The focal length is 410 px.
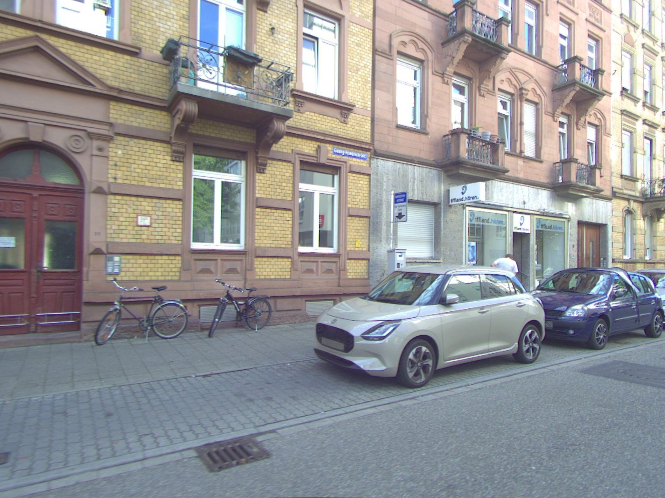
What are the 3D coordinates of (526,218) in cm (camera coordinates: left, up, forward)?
(-690, 103, 1486)

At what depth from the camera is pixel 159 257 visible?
7.88 meters

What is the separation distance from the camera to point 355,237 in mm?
10573

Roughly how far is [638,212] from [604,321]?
1576cm

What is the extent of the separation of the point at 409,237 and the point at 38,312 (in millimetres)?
9021

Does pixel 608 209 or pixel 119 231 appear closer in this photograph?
pixel 119 231

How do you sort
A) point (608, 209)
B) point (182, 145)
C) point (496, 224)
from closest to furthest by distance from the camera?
point (182, 145)
point (496, 224)
point (608, 209)

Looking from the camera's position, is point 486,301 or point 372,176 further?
point 372,176

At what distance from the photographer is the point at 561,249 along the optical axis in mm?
16122

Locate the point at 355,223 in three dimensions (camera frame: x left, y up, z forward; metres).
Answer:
(-0.58, 0.62, 10.61)

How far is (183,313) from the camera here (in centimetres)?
758

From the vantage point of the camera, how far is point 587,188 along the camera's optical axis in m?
16.1

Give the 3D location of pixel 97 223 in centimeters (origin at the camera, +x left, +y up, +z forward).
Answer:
(426, 45, 727)

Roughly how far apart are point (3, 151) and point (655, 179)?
86.9 ft

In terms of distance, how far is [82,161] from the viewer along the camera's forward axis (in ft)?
23.5

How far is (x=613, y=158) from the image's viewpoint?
18.9 m

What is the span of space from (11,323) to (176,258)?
114 inches

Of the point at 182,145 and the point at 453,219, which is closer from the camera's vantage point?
the point at 182,145

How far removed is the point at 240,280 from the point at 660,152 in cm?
2419

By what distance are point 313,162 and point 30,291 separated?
635 centimetres

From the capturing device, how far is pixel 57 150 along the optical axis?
717 cm

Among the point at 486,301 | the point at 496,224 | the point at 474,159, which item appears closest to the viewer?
the point at 486,301

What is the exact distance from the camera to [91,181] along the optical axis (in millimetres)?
7151
